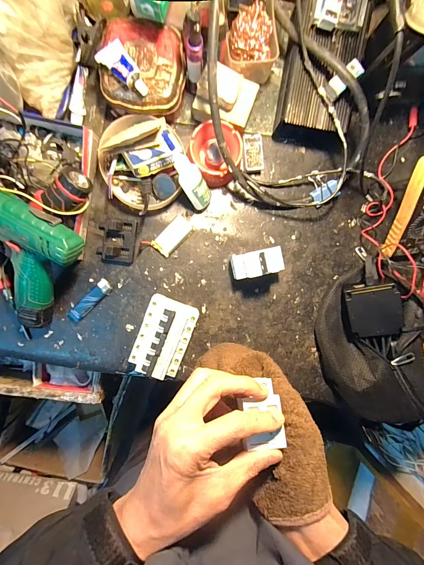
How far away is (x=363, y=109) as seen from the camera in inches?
15.15

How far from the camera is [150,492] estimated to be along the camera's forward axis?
8.70 inches

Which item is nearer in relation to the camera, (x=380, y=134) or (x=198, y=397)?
(x=198, y=397)

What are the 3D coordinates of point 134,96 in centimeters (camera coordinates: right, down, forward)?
(-10.9, -26.2, 39.5)

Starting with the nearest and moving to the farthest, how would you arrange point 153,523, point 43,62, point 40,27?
1. point 153,523
2. point 40,27
3. point 43,62

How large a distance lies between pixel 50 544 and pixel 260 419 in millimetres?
195

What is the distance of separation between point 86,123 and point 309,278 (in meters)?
0.447

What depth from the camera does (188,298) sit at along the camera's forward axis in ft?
1.554

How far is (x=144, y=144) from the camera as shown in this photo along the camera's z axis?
1.320ft

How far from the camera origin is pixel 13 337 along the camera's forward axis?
0.466 meters

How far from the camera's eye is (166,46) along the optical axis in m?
0.387

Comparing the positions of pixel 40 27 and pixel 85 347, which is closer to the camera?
pixel 40 27

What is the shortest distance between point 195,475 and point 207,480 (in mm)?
15

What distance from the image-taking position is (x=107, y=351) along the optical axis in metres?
0.479

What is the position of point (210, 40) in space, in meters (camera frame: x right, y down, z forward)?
(-0.002, -0.281, 0.324)

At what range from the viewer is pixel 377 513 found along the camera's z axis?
82.5cm

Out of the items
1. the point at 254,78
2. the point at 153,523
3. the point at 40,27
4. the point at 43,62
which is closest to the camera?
the point at 153,523

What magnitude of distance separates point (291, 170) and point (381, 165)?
151mm

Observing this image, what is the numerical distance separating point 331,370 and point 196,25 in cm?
52.3

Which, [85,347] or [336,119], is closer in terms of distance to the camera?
[336,119]

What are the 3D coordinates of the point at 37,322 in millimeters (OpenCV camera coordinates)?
(-265, 61, 425)

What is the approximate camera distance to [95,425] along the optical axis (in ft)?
3.485

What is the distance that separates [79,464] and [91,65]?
1145 mm
